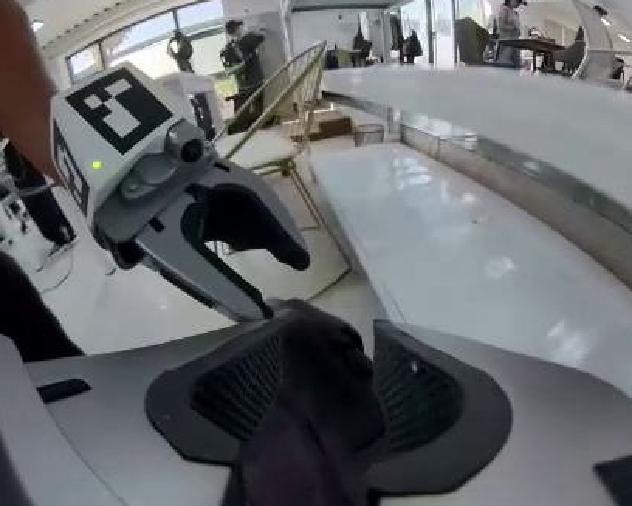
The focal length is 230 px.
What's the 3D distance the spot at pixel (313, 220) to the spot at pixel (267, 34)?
3730 mm
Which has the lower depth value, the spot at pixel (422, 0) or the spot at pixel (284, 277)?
the spot at pixel (284, 277)
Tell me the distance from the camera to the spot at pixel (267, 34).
2713 mm
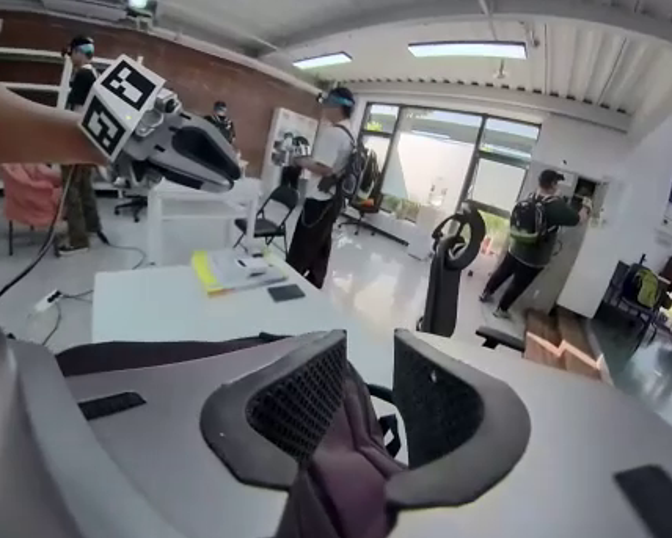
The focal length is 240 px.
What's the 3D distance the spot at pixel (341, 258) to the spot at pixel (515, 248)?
2088 mm
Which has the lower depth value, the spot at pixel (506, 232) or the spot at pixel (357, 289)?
the spot at pixel (357, 289)
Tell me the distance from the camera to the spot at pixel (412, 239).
3724 mm
